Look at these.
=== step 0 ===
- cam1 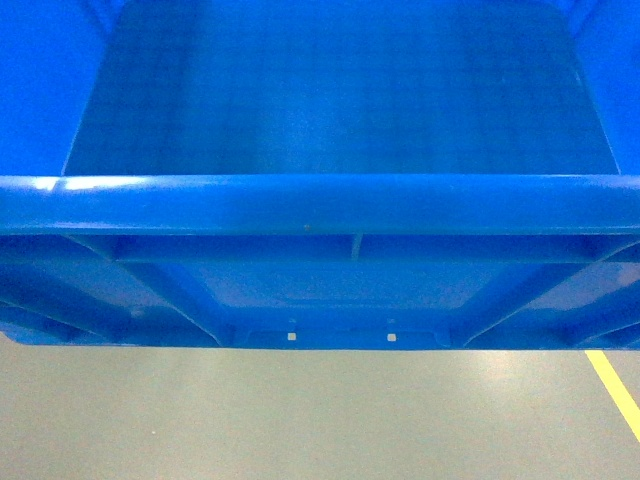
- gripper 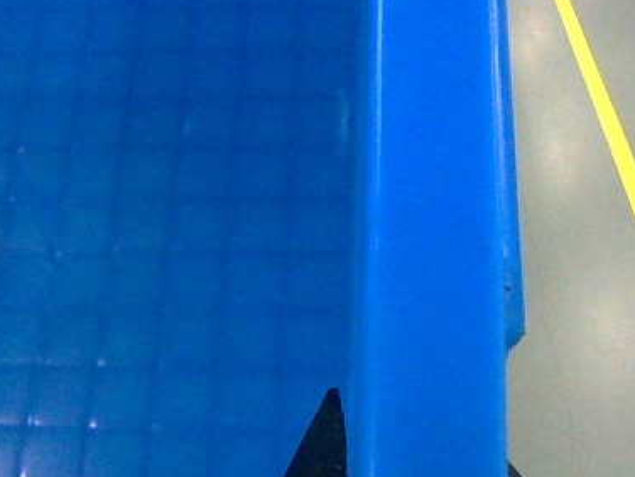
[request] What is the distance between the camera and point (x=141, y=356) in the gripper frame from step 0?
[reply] 23.2 cm.
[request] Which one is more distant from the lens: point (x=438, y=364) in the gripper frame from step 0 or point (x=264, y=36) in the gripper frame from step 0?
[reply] Point (x=264, y=36) in the gripper frame from step 0.
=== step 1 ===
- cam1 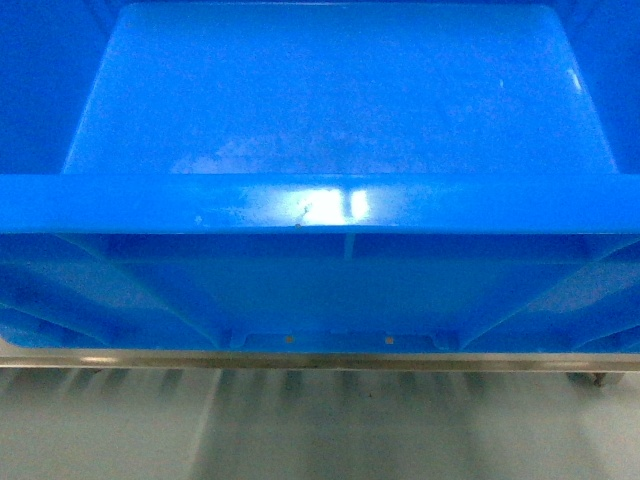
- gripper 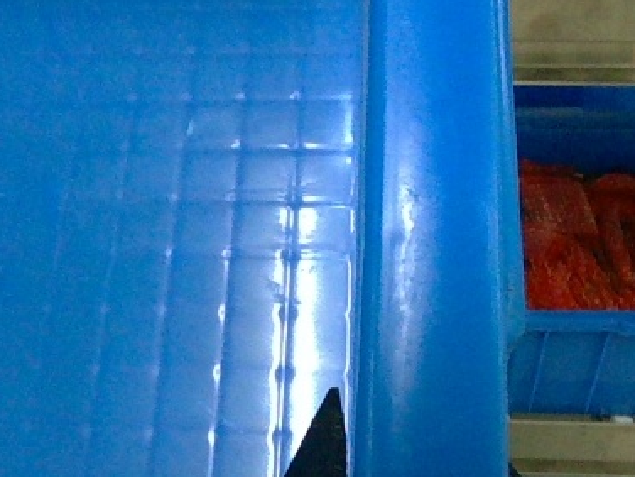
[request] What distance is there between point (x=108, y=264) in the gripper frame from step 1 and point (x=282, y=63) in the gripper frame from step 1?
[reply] 10.4 cm.
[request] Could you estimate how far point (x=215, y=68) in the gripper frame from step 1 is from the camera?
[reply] 27.4 cm.
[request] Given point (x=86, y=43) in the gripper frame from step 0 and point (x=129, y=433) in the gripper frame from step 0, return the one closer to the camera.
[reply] Point (x=129, y=433) in the gripper frame from step 0.
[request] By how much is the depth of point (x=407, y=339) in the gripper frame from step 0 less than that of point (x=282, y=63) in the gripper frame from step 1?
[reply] 20.2 cm.
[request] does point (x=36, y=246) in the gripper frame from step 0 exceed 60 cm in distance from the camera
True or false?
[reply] False.
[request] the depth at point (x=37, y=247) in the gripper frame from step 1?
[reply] 25.2 cm.
